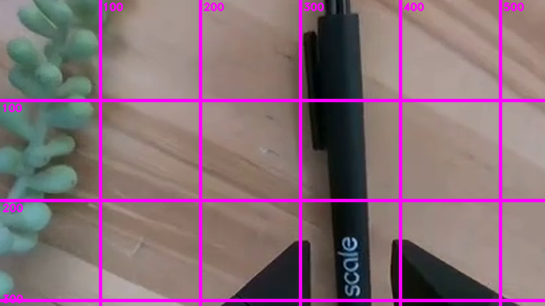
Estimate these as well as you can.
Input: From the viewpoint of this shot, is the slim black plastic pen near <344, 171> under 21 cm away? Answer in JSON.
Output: {"estimate": true}
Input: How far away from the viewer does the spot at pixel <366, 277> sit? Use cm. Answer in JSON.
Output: {"estimate_cm": 11.7}
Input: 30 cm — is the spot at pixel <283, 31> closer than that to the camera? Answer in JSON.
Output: {"estimate": true}
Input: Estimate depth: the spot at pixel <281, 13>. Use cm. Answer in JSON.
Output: {"estimate_cm": 11.1}
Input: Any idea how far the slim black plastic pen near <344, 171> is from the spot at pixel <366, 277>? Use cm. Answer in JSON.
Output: {"estimate_cm": 3.2}
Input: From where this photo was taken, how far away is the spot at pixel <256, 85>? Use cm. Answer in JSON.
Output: {"estimate_cm": 11.6}
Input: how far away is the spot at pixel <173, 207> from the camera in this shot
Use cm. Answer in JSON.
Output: {"estimate_cm": 12.8}
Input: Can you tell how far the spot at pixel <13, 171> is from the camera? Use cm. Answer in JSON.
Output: {"estimate_cm": 11.6}
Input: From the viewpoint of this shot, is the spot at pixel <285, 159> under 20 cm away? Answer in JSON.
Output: {"estimate": true}
